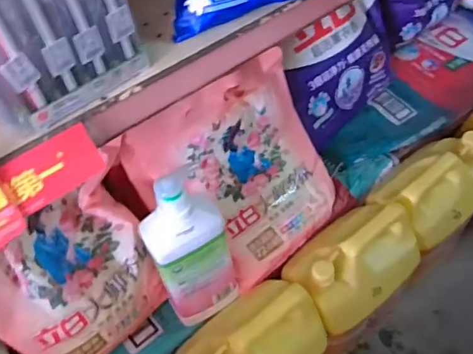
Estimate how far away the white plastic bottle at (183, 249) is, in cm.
61.9
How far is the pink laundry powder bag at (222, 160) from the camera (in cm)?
73.6
